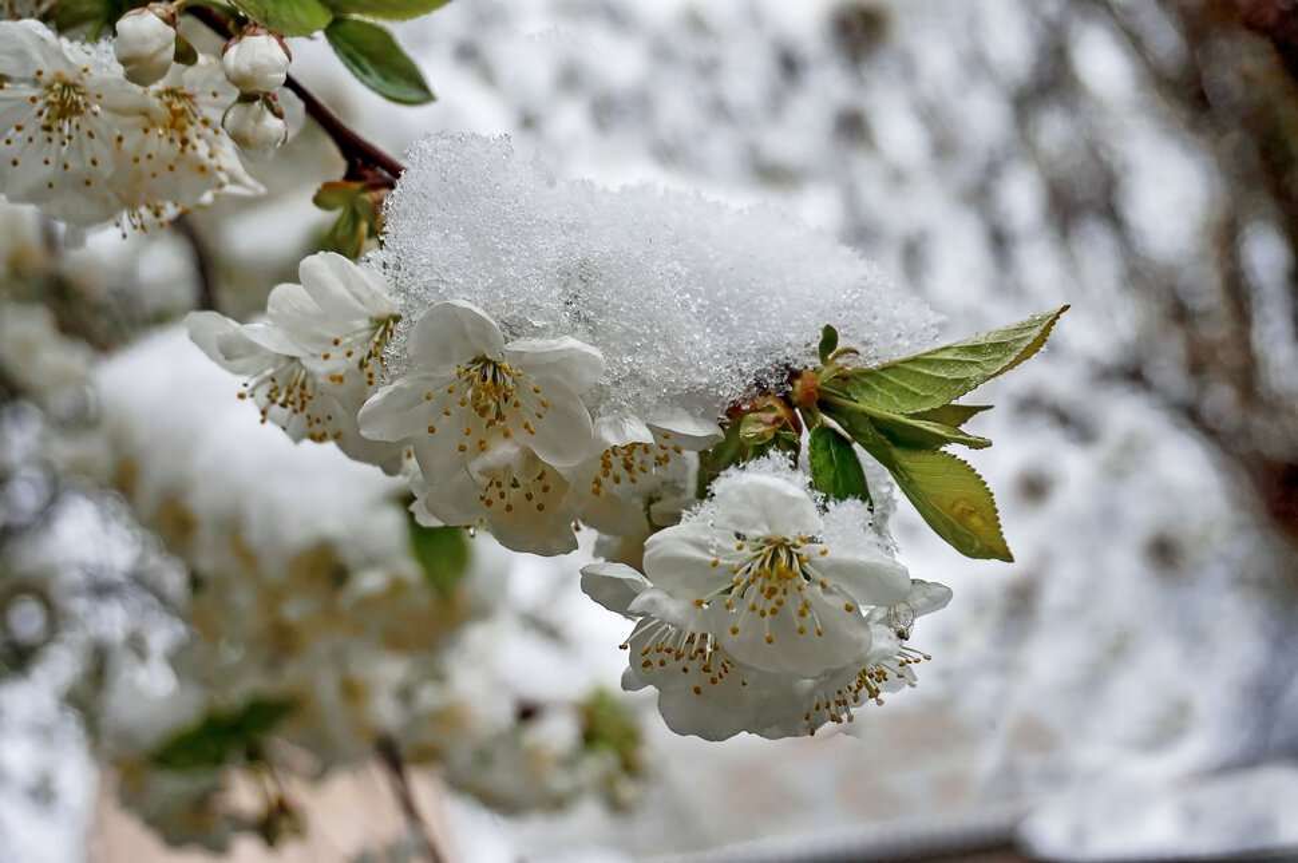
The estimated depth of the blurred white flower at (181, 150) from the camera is 10.6in.
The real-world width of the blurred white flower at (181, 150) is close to 1.2in.
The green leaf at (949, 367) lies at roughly 8.7in from the camera.
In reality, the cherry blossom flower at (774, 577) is 1.2in wide.
